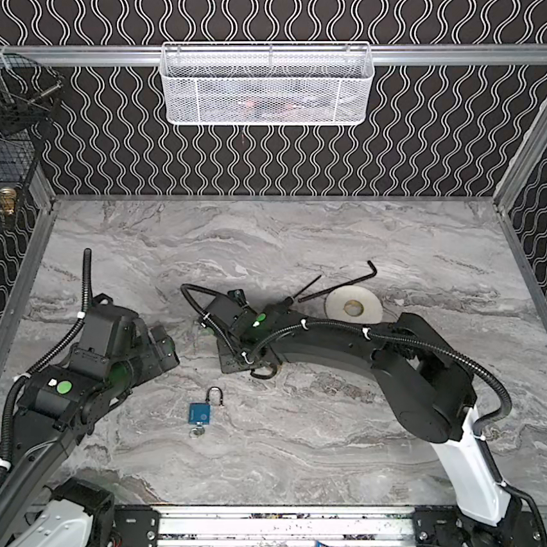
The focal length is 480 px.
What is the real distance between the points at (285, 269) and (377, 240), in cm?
24.4
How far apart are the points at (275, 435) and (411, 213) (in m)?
0.653
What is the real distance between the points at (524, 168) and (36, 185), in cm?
119.7
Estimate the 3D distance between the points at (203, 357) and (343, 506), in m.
0.361
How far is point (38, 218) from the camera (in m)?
1.252
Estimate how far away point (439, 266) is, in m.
1.096
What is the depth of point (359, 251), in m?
1.122
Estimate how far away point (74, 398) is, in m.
0.526
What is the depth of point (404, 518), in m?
0.783
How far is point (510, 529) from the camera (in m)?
0.643
